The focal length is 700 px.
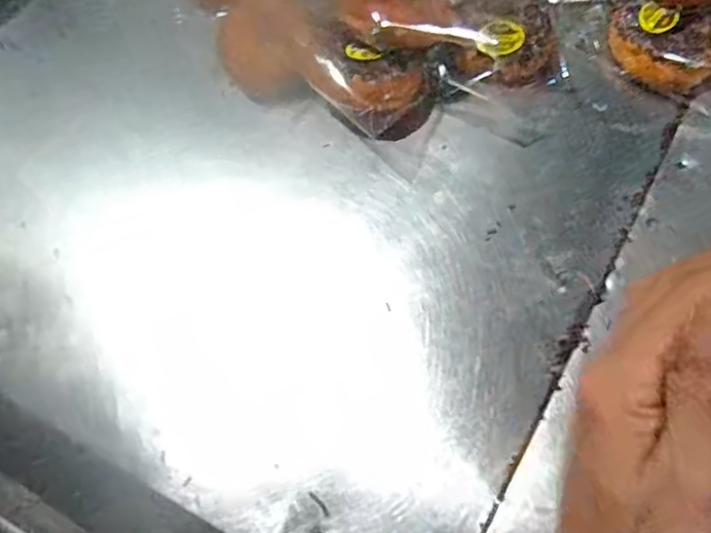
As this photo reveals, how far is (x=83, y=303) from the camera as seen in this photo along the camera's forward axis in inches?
23.13

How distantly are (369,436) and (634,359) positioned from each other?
0.329 meters

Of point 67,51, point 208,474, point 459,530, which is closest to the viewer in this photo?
point 459,530

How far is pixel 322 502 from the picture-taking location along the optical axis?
507 millimetres

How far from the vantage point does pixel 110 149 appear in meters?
0.641

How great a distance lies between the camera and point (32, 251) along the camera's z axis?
59.9 cm

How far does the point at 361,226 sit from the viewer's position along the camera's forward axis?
0.584m

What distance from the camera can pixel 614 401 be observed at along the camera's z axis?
0.720 feet

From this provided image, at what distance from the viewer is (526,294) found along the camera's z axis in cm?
52.3

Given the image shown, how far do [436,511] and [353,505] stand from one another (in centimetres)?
5.7

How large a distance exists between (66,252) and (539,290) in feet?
1.212

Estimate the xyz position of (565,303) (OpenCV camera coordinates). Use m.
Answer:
(0.159, 0.028, 0.515)

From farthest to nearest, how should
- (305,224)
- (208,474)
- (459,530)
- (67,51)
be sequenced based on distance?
(67,51)
(305,224)
(208,474)
(459,530)

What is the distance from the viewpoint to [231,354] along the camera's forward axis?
569 millimetres

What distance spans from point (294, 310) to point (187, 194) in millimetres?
138

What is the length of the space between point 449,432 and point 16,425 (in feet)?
0.973

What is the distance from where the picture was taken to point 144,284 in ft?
1.944

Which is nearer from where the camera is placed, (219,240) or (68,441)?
(68,441)

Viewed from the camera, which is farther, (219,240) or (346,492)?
(219,240)

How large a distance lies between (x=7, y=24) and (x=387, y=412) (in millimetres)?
508

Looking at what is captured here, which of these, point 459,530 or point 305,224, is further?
point 305,224

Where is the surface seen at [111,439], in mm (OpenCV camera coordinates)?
(-166, 119, 545)

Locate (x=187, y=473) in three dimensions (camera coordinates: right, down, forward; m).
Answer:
(-0.112, 0.143, 0.532)
